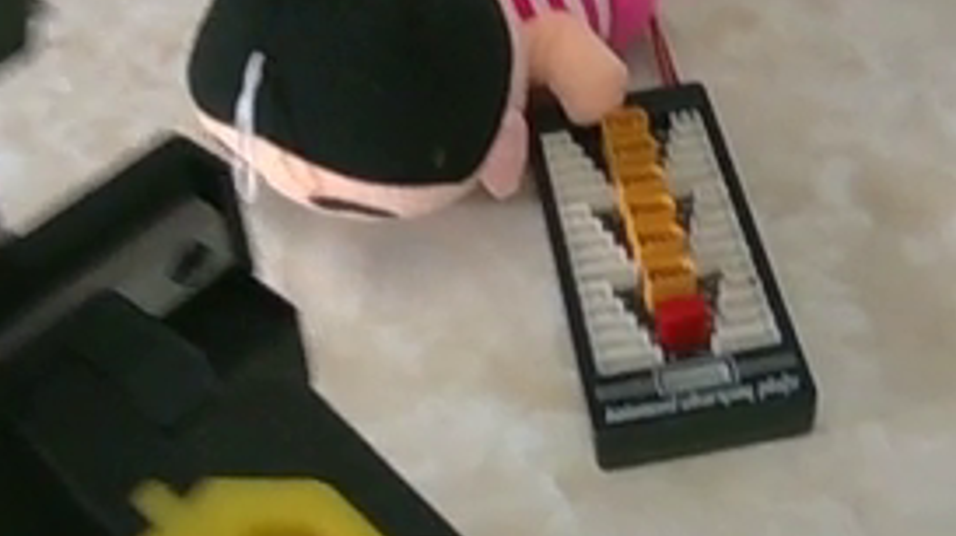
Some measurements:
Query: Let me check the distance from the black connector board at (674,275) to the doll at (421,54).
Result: 10.4 centimetres
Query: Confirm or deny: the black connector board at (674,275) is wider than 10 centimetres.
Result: no
